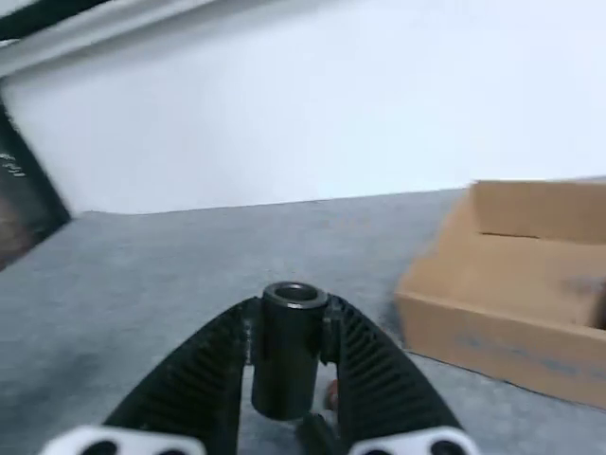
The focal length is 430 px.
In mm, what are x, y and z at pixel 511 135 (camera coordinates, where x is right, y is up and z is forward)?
(194, 91, 421)

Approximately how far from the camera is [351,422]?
3.17 inches

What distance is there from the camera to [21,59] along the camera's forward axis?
55.9 centimetres

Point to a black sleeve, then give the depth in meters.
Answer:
(289, 371), 0.121 meters

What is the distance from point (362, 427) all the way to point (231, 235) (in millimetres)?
450

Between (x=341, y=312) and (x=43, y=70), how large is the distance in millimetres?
679

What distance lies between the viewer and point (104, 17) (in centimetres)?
48.7

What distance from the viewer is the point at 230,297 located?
0.40 metres

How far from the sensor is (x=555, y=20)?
1.177 ft

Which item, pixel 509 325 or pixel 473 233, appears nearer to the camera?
pixel 509 325

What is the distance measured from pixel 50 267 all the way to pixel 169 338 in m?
0.32

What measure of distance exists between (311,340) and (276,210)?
0.43 meters

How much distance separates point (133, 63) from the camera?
54.6cm

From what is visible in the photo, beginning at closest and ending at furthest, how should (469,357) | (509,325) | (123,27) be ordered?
(509,325) < (469,357) < (123,27)

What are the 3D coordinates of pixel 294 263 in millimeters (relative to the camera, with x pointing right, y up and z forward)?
(-19, -35, 420)

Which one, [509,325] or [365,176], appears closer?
[509,325]

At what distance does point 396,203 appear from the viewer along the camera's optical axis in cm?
47.2

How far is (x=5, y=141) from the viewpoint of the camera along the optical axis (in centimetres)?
66.6
